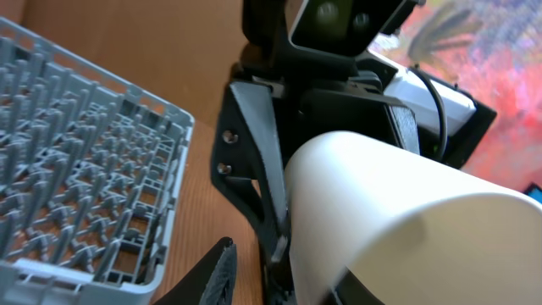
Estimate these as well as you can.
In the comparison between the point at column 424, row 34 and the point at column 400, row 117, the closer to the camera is the point at column 400, row 117.
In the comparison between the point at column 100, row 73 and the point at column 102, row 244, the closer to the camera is the point at column 102, row 244.
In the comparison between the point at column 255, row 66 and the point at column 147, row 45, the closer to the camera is the point at column 255, row 66.
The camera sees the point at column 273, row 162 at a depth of 12 centimetres.
